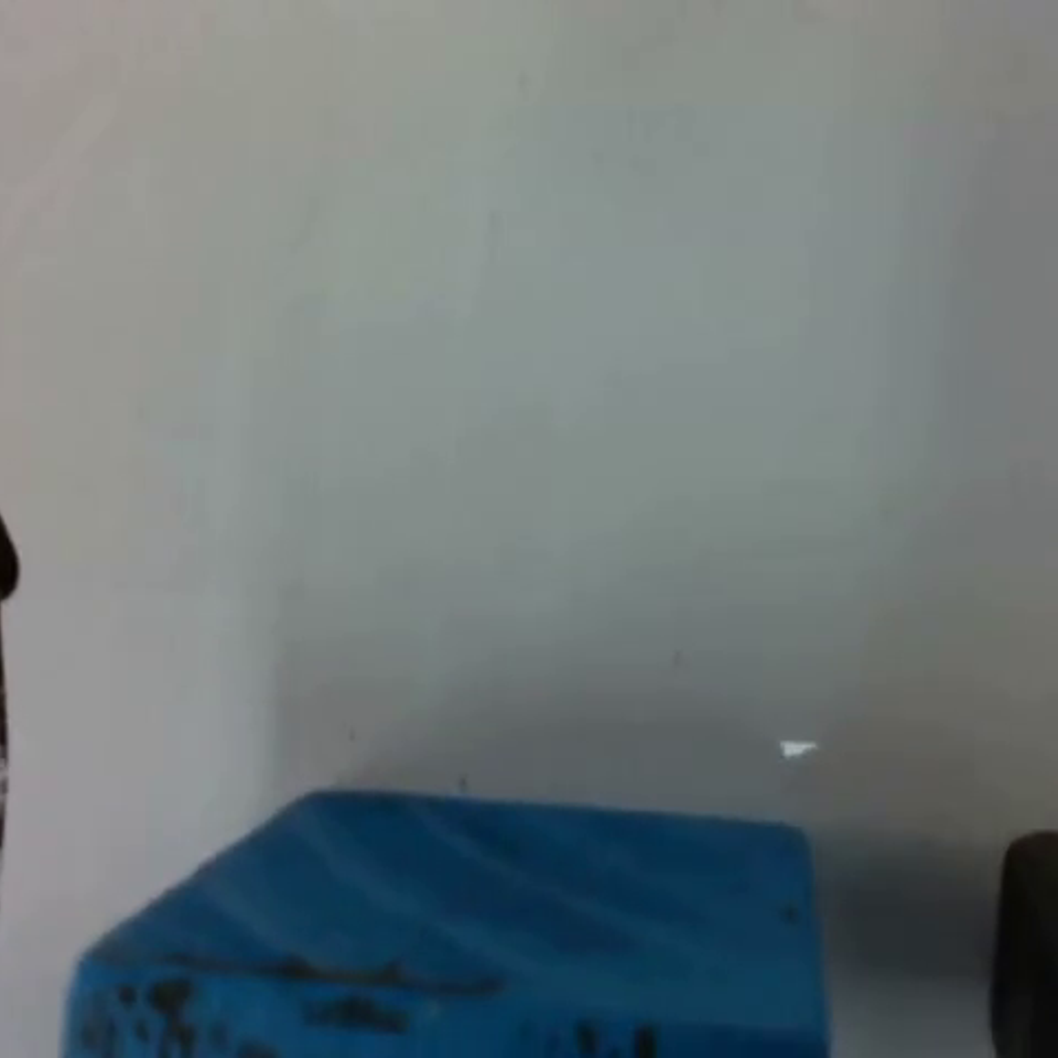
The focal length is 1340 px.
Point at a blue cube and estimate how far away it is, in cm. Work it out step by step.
Position in the image: (479, 937)
Edges: (120, 924), (816, 924)
Size in the image = 816 − 120 = 696 px
Real size ≈ 5.2 cm
Depth = focal length × real size / size in the image = 1340 × 5.2 / 696 = 10.0 cm
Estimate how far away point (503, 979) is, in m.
0.09
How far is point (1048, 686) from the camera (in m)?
0.13
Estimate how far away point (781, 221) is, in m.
0.13
